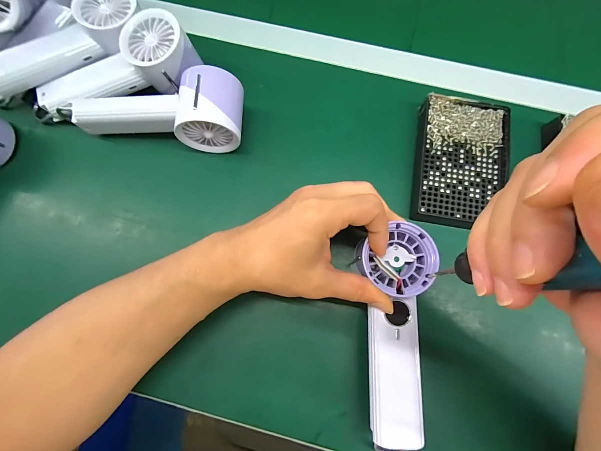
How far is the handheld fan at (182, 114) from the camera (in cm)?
31.4
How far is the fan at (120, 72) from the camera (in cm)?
32.2
